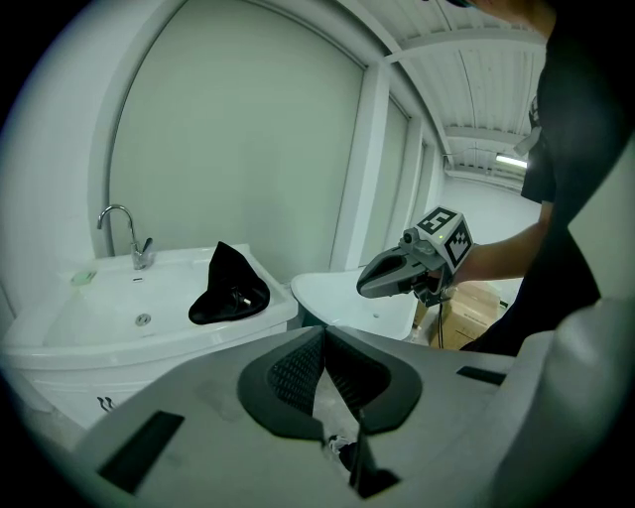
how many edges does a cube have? twelve
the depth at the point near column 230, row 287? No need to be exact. ~349 mm
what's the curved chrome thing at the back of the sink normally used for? running water into the sink
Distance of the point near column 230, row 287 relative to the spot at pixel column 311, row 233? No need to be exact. ~853 mm
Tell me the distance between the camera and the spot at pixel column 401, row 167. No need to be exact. ~1673 mm
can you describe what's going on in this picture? it's a wide fisheye view of a white room with sinks along a wall of big pale panels. a black item is resting on the edge of the nearest sink, and a person in dark clothes on the right is holding a grey gripper with black and white square markers on it. the dark jaws of another gripper are in the foreground.
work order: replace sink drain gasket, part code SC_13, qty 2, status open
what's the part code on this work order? the part code is SC_13.
